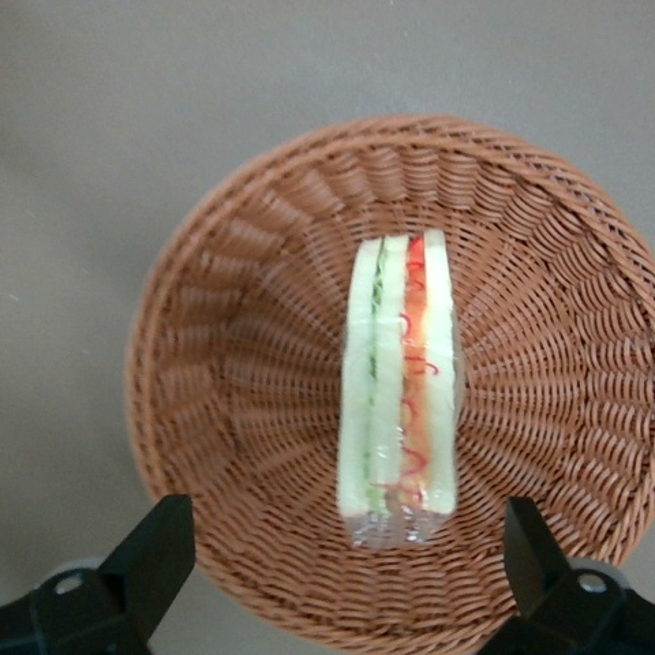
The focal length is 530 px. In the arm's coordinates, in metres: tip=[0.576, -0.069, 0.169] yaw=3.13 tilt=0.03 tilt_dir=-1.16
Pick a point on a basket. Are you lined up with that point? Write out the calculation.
Basket: pixel (575, 410)
Going straight down, the gripper lands at: (363, 447)
Gap right in the image ≈ 0.119 m
Gap up in the image ≈ -0.014 m (measured parallel to the ground, though from here the point appears above the landing spot)
Image right, in the arm's axes = (cos(yaw), sin(yaw)) = (cos(3.13), sin(3.13)) = (-1.000, 0.012)
Image up, in the arm's axes = (-sin(yaw), cos(yaw)) = (-0.012, -1.000)
Move = gap right × image right + gap up × image up = 0.119 × (-1.000, 0.012) + (-0.014) × (-0.012, -1.000) = (-0.119, 0.015) m
Goal = tip + move = (0.576, -0.069) + (-0.119, 0.015) = (0.457, -0.054) m
Length of the move = √((-0.119)² + 0.015²) = 0.120 m
Lined up (within 0.02 m)? 0.120 ≥ 0.02, so no
